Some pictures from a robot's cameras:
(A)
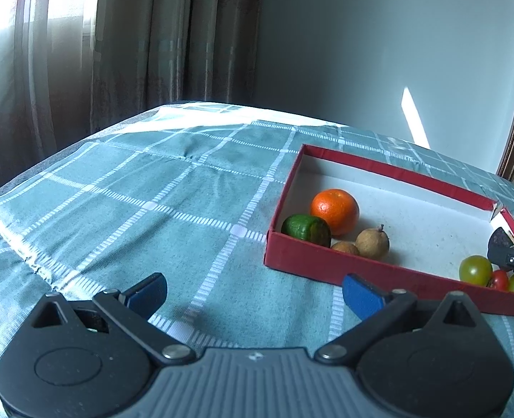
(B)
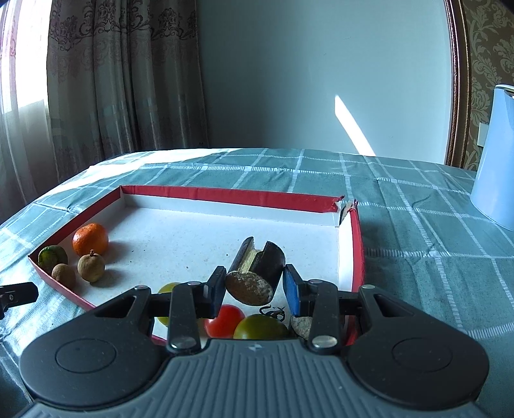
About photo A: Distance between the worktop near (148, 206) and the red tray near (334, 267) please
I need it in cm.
17.4

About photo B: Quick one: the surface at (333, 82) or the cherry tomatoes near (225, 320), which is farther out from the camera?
surface at (333, 82)

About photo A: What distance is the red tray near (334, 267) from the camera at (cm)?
17.2

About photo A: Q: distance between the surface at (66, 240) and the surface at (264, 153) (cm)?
28.1

